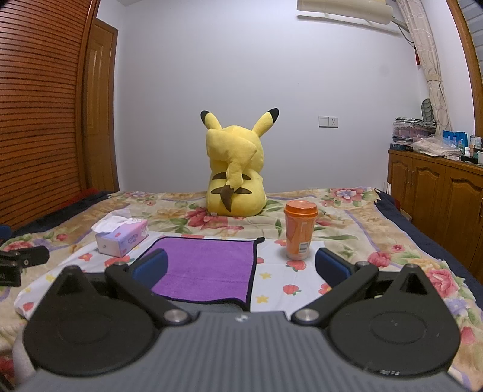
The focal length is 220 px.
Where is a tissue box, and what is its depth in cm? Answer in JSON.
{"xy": [118, 242], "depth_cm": 50.2}
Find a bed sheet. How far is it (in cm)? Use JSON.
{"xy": [351, 226], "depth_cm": 73.0}
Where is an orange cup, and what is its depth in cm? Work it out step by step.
Pixel: (301, 213)
Endpoints: (286, 230), (313, 230)
Size in pixels = 313 - 286 = 27 px
True size ≈ 6.5 cm
Depth = focal length × true size / size in pixels = 220 × 6.5 / 27 = 53.0 cm
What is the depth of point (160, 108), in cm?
178.4
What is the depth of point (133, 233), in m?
0.57
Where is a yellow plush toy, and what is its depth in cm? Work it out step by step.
Pixel: (235, 192)
Endpoints: (240, 126), (243, 216)
Size in pixels = √((243 - 240)² + (216 - 126)²) = 90 px
True size ≈ 35.7 cm
Depth = focal length × true size / size in pixels = 220 × 35.7 / 90 = 87.3 cm
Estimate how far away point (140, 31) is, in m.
1.58
